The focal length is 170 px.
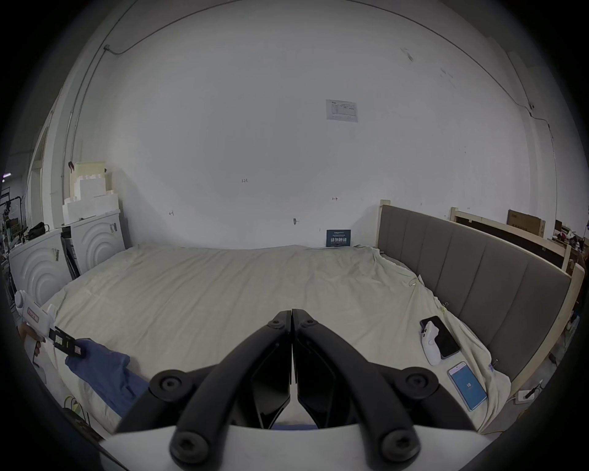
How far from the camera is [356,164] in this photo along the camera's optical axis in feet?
3.536

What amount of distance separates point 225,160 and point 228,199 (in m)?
0.278

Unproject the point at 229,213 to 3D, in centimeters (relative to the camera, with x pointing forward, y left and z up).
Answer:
(116.3, 45.5, 15.5)

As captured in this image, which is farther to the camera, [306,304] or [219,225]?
[219,225]

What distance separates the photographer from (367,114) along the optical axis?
97.1cm

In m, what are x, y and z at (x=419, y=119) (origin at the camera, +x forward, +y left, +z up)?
(0.945, -0.993, 0.933)

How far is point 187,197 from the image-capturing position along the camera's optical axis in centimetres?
112.6

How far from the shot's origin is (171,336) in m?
0.380

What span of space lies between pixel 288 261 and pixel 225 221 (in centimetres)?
56.7

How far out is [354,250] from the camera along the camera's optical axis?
3.504ft

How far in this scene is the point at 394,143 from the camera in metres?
1.023

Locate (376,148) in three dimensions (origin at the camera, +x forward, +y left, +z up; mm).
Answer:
(1042, -575, 613)

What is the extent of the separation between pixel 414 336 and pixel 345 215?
909mm

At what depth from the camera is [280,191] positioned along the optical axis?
1.129m

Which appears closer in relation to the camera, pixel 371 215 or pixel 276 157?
pixel 276 157

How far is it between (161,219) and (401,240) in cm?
171.2

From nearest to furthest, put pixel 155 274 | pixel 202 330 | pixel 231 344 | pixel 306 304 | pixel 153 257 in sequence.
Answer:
pixel 231 344 → pixel 202 330 → pixel 306 304 → pixel 155 274 → pixel 153 257

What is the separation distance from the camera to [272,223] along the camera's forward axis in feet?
3.888

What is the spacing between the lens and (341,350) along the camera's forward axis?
0.202 ft

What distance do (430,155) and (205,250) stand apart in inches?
74.24

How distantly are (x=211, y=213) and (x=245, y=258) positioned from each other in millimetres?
456

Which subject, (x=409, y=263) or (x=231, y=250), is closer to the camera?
(x=409, y=263)

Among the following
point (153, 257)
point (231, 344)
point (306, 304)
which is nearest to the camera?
point (231, 344)
